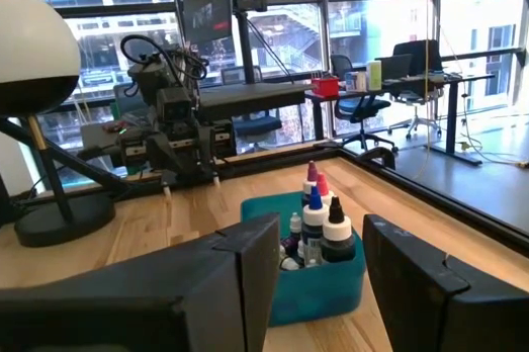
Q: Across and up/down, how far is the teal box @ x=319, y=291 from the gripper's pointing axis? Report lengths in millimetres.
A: Right by 13 mm and down by 161 mm.
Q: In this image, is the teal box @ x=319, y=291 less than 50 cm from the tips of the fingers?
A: Yes.
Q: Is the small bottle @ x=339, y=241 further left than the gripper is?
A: No.
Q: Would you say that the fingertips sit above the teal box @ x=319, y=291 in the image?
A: Yes.
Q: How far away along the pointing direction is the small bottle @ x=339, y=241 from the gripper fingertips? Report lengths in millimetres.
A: Approximately 172 mm.
